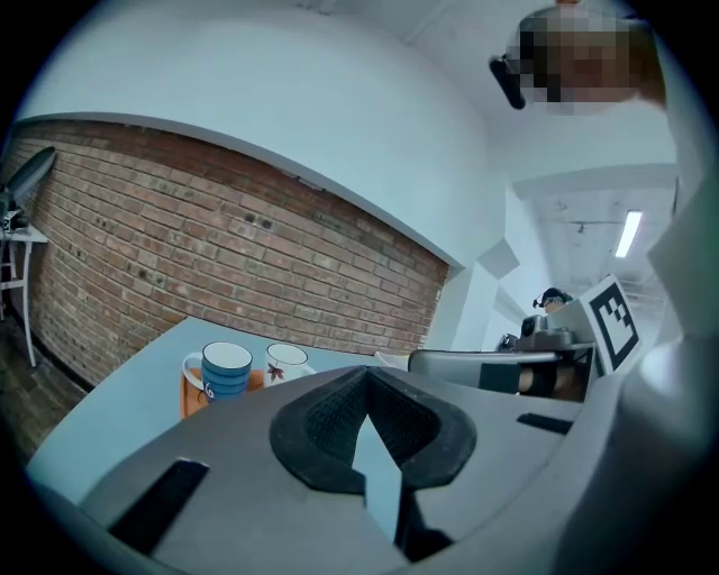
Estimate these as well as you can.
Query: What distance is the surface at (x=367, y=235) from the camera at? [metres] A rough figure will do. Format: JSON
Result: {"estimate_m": 0.79}
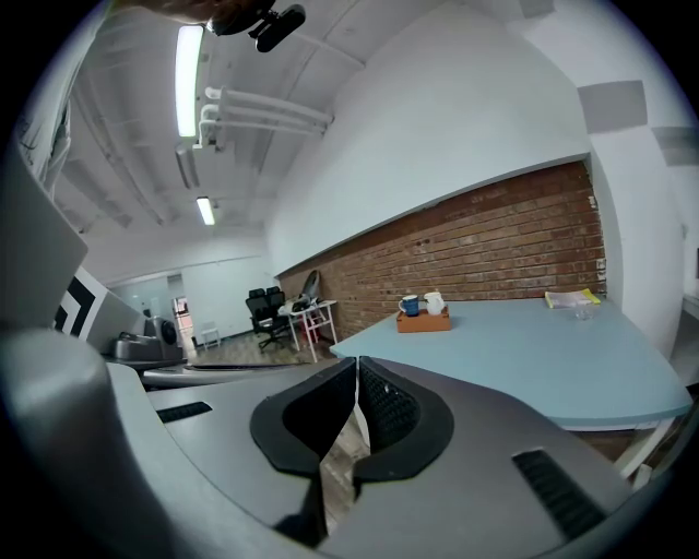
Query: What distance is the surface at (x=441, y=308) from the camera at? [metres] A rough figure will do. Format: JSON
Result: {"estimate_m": 0.68}
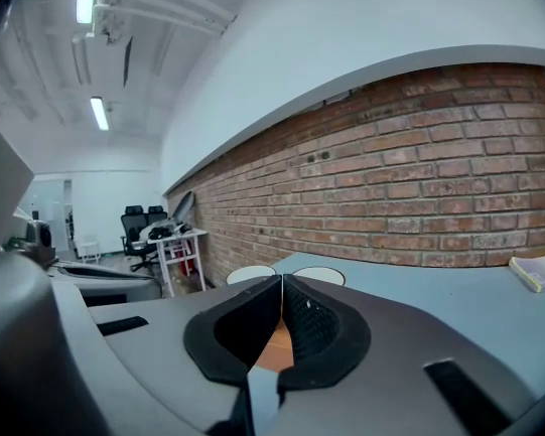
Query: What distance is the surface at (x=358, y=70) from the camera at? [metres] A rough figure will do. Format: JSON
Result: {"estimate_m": 0.31}
